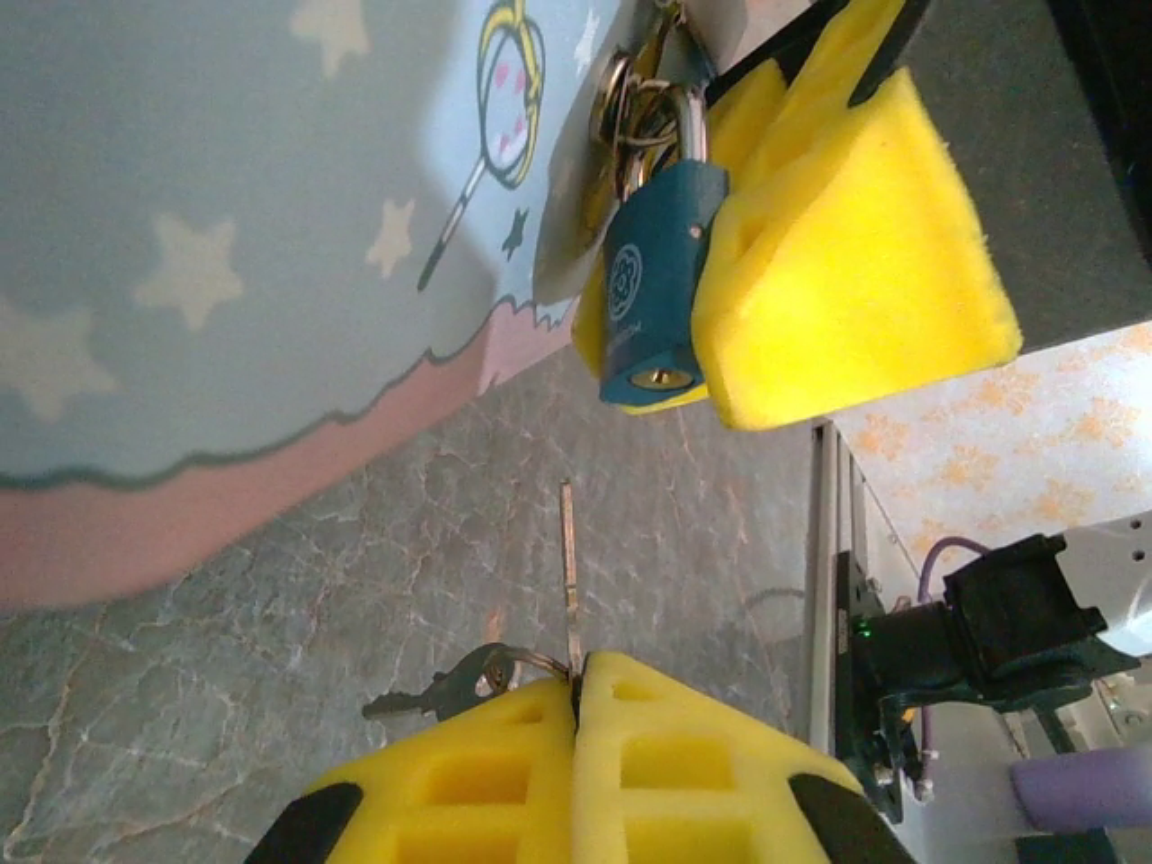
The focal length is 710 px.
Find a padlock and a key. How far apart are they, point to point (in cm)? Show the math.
Padlock: at (661, 224), depth ≈ 8.9 cm
Key: at (450, 693), depth ≈ 18.9 cm
Difference across the image ≈ 10.5 cm
Depth difference = 18.9 − 8.9 = 10.0 cm
Straight-line distance = √(difference across the image² + depth difference²) = √(10.5² + 10.0²) = 14.5 cm
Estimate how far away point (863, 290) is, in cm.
7.8
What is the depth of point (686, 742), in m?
0.07
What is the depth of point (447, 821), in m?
0.06
